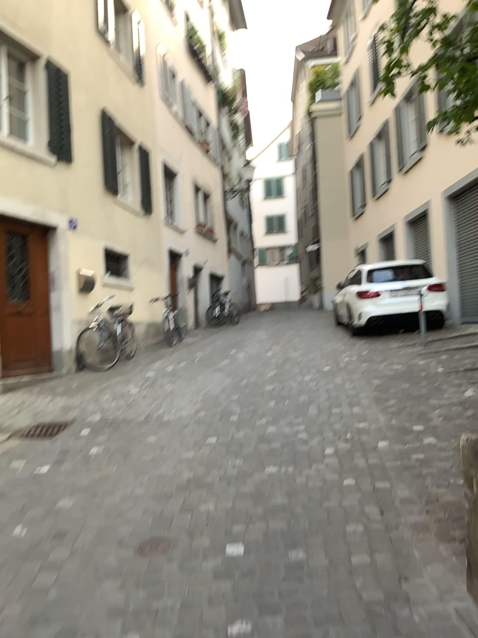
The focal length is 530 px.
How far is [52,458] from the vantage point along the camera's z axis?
4078 mm

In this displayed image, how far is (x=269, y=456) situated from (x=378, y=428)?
962 mm

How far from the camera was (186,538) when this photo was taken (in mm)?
2719

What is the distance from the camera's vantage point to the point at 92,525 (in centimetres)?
296

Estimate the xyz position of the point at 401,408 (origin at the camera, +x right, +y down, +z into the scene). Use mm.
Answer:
(1399, 796, 4629)

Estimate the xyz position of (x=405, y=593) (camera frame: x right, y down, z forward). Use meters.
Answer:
(0.66, 1.10, 2.12)

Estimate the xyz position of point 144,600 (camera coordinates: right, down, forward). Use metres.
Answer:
(-0.40, 1.18, 2.23)

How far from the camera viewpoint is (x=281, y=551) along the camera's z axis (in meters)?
2.52

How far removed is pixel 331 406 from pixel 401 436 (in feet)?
3.45

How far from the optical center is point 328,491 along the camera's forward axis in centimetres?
313

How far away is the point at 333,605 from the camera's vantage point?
2.08 m

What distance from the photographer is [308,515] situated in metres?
2.84

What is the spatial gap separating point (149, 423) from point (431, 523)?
9.31 ft

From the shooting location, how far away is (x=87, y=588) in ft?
7.74

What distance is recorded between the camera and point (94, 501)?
3277 millimetres

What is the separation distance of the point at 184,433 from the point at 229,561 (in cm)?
206
